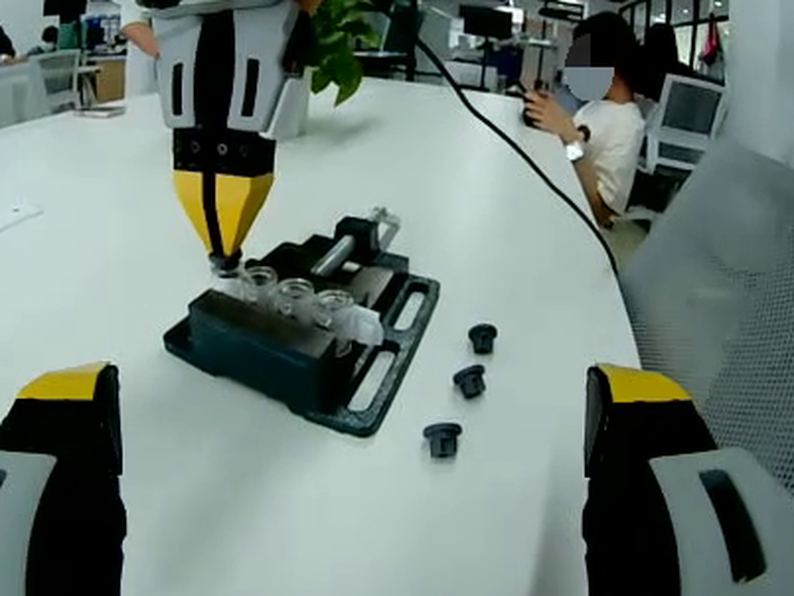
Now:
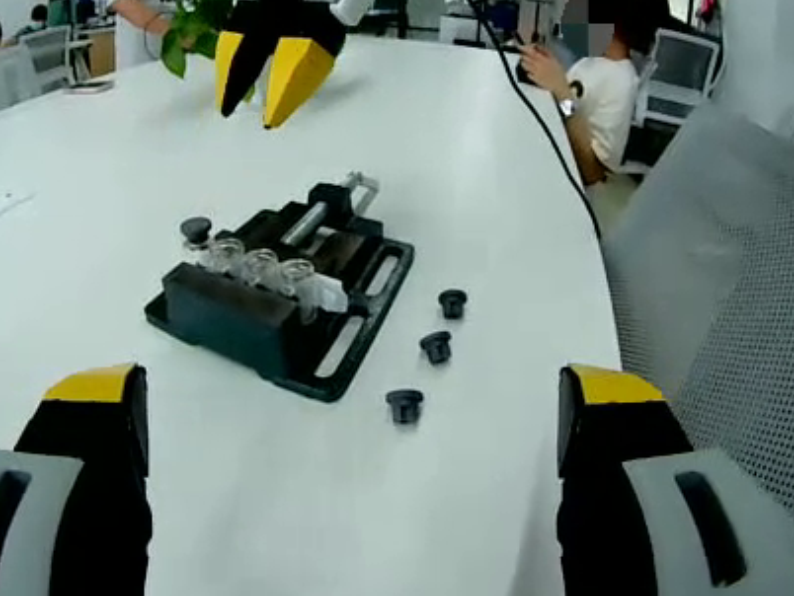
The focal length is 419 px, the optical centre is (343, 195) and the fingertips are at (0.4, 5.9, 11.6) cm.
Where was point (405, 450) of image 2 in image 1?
[443, 483]
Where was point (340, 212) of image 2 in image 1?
[366, 246]
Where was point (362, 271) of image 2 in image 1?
[390, 306]
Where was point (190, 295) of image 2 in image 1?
[216, 323]
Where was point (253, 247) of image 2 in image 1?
[286, 276]
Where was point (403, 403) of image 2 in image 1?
[443, 436]
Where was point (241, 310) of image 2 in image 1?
[273, 341]
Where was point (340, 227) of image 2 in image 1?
[365, 262]
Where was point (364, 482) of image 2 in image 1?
[402, 516]
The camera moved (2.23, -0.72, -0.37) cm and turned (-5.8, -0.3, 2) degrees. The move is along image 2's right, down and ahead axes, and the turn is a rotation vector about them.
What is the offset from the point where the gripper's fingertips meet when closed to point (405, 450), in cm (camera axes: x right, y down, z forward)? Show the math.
Match in image 1: (443, 483)
Lens distortion: too large to triangulate
Depth by eye: about 17.4 cm
Right of the camera: about 3.0 cm
Down from the camera: about 12.4 cm
Offset = (right, down, depth) - fingertips = (3.0, 12.4, 17.4) - (0.4, 5.9, 11.6) = (2.6, 6.5, 5.8) cm
Would closing now pinch that exact spot? no
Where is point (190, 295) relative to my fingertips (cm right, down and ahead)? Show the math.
Match in image 1: (216, 323)
Lens distortion: too large to triangulate
Depth by eye: about 21.3 cm
Right of the camera: about -8.3 cm
Down from the camera: about 5.4 cm
Offset = (right, down, depth) - fingertips = (-8.3, 5.4, 21.3) - (0.4, 5.9, 11.6) = (-8.7, -0.5, 9.7) cm
Would closing now pinch that exact spot? no
